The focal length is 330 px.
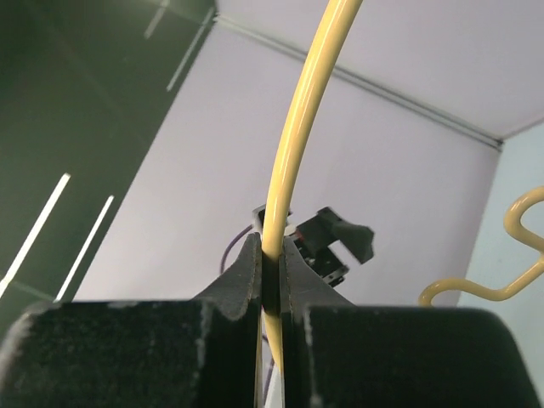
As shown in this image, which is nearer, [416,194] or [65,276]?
[65,276]

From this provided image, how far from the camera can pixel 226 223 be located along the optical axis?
92.7cm

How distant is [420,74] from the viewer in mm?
929

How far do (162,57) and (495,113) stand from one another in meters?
1.023

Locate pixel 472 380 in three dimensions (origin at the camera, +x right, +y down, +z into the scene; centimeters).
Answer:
(1.8, 1.6, 2.9)

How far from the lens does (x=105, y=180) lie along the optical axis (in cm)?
95.8

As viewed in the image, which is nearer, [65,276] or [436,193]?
[65,276]

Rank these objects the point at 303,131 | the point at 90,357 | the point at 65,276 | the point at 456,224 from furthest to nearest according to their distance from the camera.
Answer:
the point at 456,224 → the point at 65,276 → the point at 303,131 → the point at 90,357

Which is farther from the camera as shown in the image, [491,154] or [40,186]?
[491,154]

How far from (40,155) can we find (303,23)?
33.64 inches

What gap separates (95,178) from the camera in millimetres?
959

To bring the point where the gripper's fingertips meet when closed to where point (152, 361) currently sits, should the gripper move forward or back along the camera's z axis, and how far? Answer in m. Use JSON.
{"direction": "back", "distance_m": 0.118}

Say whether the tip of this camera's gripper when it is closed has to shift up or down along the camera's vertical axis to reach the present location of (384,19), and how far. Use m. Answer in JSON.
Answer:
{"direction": "up", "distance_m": 0.475}

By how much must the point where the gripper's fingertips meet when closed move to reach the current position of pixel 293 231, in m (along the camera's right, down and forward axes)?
(0.028, 0.021, 0.348)

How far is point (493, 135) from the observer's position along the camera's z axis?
1.041 metres

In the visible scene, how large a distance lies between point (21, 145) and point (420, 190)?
1195 mm

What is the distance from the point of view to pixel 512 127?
3.169 feet

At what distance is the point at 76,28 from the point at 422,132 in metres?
1.163

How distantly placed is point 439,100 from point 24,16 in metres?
1.332

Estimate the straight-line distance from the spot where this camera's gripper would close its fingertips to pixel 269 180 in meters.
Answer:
0.823

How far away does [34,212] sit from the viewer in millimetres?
932

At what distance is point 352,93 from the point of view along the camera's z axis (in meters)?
1.069

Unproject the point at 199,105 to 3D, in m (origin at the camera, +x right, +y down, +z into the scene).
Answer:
(-0.228, -0.300, 0.989)

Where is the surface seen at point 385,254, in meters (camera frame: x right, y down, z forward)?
(0.318, 0.140, 0.963)

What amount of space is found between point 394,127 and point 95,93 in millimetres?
941

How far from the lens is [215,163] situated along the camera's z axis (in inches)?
37.70

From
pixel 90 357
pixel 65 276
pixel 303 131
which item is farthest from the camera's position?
pixel 65 276
